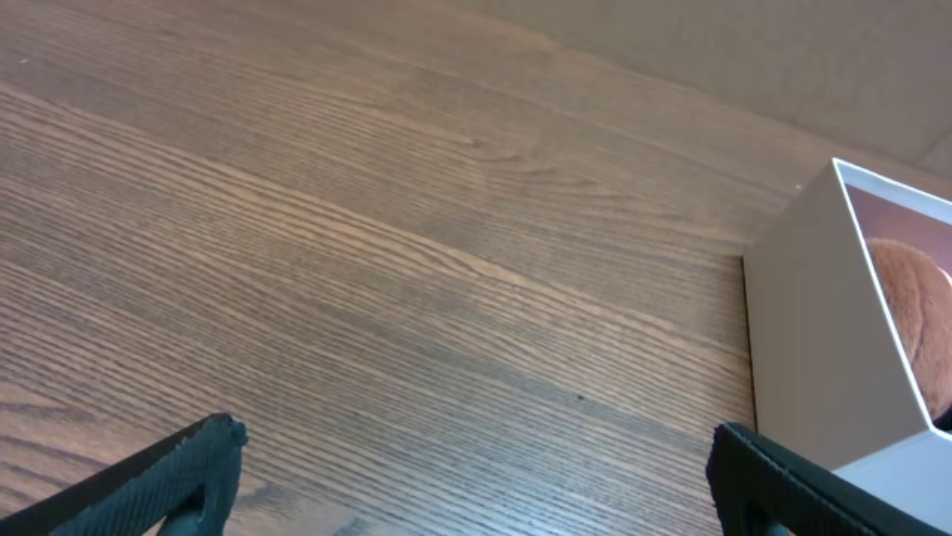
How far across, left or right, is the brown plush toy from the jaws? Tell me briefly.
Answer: Probably 219 mm right.
